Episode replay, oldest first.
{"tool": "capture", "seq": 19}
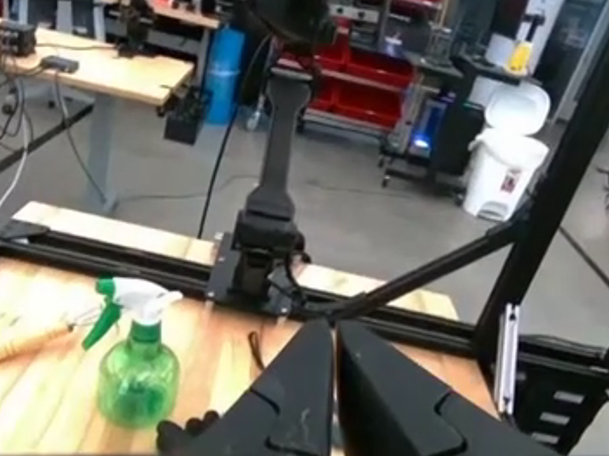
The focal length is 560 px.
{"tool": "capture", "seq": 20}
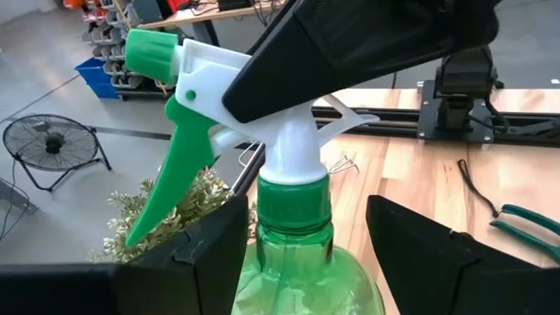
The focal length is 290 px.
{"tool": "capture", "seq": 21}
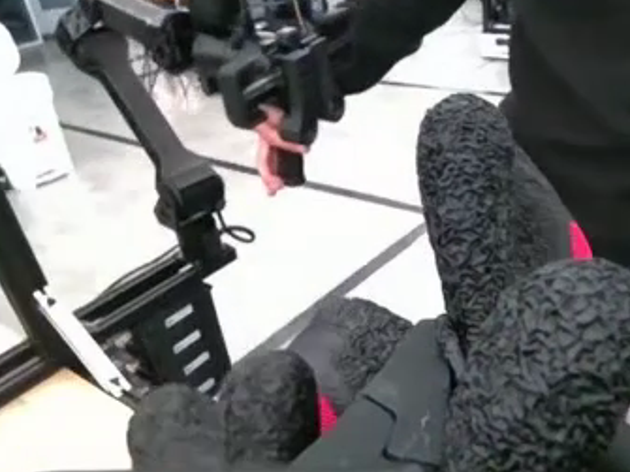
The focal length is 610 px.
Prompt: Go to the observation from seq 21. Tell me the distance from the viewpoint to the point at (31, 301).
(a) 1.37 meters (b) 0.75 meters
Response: (b) 0.75 meters

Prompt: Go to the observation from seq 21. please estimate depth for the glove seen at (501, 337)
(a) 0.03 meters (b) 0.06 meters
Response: (b) 0.06 meters

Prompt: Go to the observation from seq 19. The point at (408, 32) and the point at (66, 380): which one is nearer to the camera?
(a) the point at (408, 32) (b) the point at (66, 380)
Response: (b) the point at (66, 380)

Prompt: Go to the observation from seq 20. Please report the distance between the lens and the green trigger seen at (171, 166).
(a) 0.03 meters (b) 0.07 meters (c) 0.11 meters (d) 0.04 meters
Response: (c) 0.11 meters

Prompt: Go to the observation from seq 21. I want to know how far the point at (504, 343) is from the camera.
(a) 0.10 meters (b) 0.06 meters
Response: (b) 0.06 meters

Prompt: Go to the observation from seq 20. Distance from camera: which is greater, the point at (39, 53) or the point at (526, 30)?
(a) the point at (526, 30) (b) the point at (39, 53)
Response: (b) the point at (39, 53)

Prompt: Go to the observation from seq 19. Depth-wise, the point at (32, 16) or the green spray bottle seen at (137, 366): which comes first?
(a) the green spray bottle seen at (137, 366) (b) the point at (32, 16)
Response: (a) the green spray bottle seen at (137, 366)

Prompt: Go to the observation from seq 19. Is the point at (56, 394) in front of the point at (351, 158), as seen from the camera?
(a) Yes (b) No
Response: (a) Yes

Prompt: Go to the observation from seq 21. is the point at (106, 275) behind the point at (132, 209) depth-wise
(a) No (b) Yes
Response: (a) No

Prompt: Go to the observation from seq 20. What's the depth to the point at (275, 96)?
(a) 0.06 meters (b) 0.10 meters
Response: (b) 0.10 meters

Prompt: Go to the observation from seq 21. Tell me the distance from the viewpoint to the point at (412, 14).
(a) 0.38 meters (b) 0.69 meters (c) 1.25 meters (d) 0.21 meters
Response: (b) 0.69 meters

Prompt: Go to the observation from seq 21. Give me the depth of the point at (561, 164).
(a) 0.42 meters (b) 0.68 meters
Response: (b) 0.68 meters

